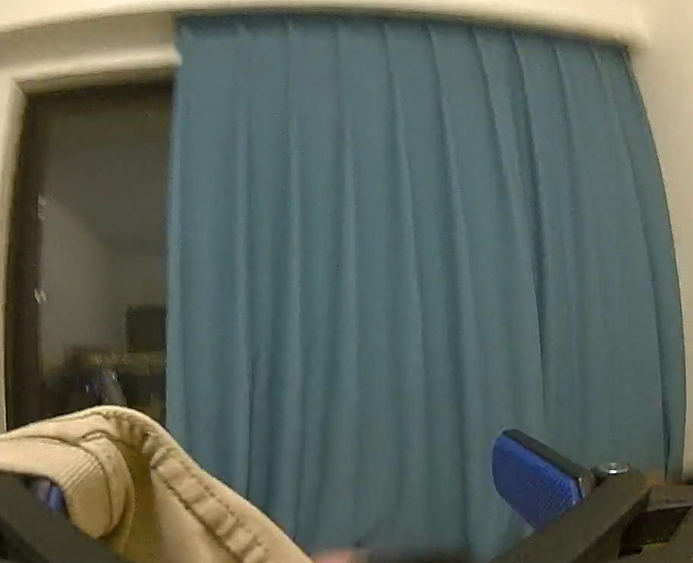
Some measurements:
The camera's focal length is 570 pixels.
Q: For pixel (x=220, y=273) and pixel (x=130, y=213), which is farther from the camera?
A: Pixel (x=130, y=213) is the farther one.
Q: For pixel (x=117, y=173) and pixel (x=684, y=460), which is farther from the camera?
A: Pixel (x=117, y=173) is the farther one.
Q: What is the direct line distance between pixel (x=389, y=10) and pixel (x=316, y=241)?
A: About 0.87 metres, straight-line.
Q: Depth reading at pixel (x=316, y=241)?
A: It's about 1.66 metres away.
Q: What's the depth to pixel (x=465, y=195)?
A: Maybe 1.70 metres.
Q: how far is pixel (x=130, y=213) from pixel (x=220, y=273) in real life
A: I get 0.54 metres.
